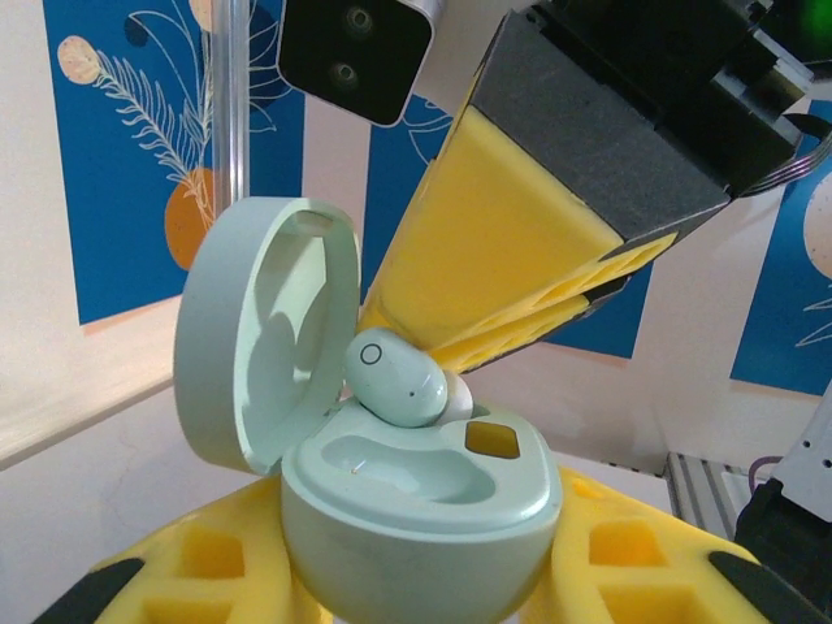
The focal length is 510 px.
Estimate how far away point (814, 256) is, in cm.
60.8
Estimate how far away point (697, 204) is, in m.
0.09
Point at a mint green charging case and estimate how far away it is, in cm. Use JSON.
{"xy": [416, 507], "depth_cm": 6.7}
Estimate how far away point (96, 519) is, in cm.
49.6
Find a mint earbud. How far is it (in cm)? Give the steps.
Location: (397, 377)
Endpoints: (347, 349), (453, 419)
Apparent size = √((453 - 347)² + (419 - 349)²) = 127 px
Real size ≈ 2.2 cm
Depth = focal length × real size / apparent size = 510 × 2.2 / 127 = 8.8 cm
